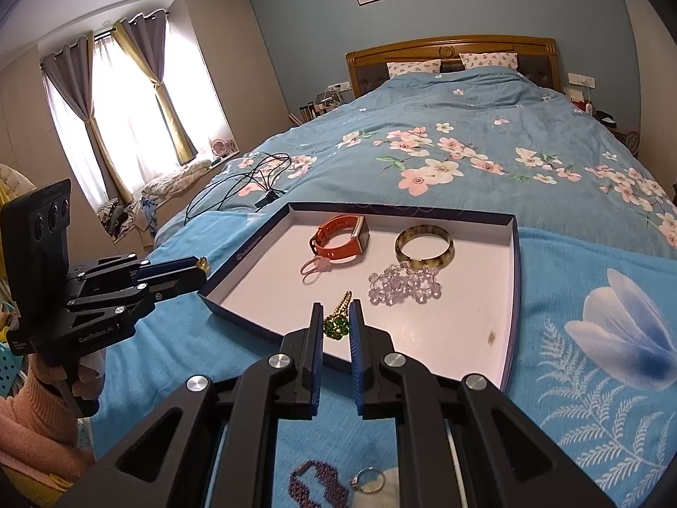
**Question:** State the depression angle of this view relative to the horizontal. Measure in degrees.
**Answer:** About 38°

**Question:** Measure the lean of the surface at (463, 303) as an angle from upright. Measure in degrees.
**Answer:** About 90°

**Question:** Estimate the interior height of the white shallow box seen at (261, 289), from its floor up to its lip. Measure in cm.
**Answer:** About 2.4 cm

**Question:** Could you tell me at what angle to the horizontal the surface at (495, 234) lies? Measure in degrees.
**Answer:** About 63°

